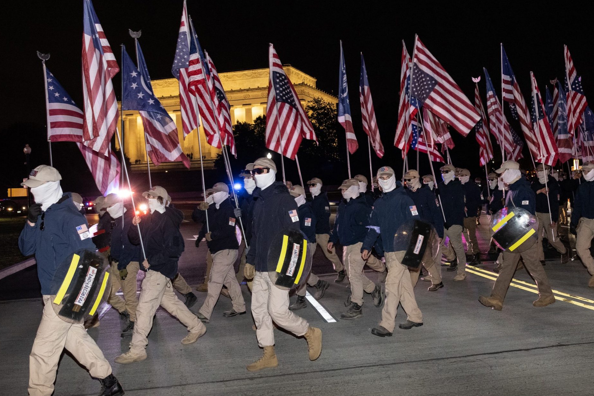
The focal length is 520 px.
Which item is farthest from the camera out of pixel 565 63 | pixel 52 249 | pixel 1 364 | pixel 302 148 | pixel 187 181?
pixel 187 181

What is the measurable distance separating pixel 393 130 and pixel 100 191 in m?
41.7

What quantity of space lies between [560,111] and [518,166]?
27.9 ft

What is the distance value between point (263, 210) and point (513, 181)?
4.05 meters

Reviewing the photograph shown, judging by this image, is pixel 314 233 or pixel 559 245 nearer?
pixel 314 233

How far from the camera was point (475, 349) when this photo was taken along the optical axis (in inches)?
211

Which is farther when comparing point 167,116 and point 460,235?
point 460,235

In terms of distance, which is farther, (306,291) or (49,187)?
(306,291)

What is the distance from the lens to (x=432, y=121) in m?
12.5

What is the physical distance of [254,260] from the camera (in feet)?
17.5

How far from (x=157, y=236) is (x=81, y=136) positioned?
294 cm

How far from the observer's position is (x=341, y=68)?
11071 mm

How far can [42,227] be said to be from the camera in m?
4.36

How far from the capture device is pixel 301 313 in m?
7.23

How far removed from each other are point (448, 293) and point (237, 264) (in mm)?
5111

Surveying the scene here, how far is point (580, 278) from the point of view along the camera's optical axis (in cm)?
881

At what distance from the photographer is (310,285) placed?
828 centimetres

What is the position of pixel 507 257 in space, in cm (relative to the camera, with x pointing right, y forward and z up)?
(282, 702, -80)

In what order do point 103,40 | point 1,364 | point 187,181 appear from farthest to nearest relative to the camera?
1. point 187,181
2. point 103,40
3. point 1,364

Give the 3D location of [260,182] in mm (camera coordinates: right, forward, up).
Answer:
(-373, 5314, 152)

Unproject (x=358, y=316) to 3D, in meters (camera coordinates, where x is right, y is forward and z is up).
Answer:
(0.80, 6.84, -1.55)

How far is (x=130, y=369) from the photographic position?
5.18 metres

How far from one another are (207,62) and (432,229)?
20.0ft
